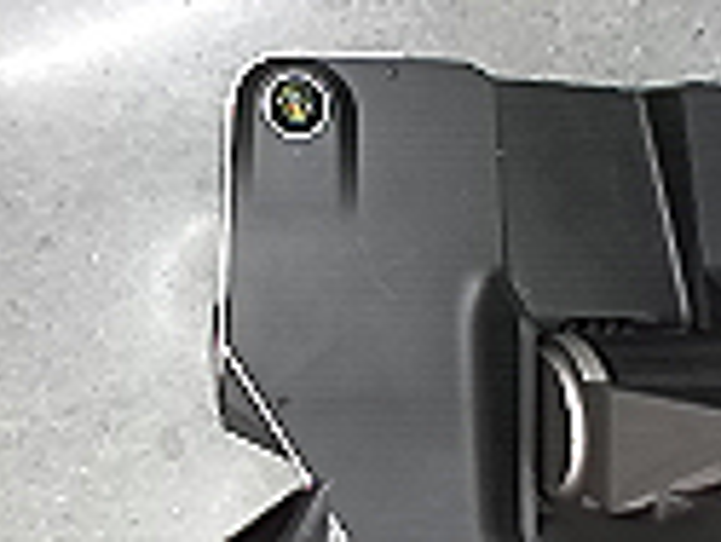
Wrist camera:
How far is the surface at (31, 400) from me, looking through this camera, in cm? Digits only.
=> 69.0
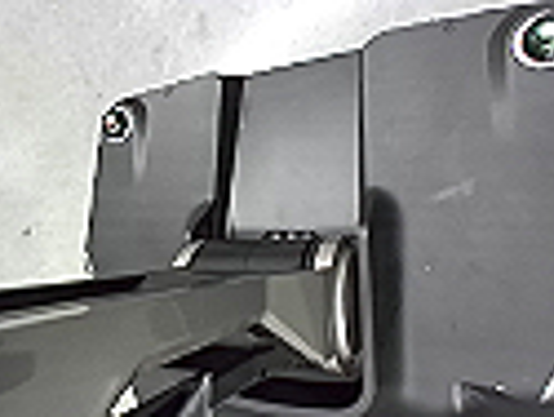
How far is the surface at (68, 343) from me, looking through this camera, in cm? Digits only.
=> 15.9
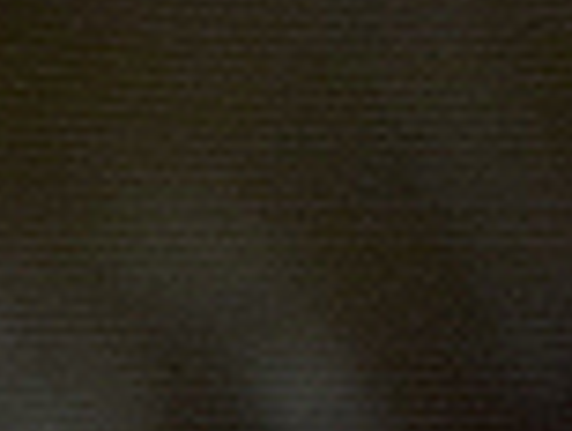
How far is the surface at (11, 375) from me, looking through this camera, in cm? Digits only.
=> 6.5
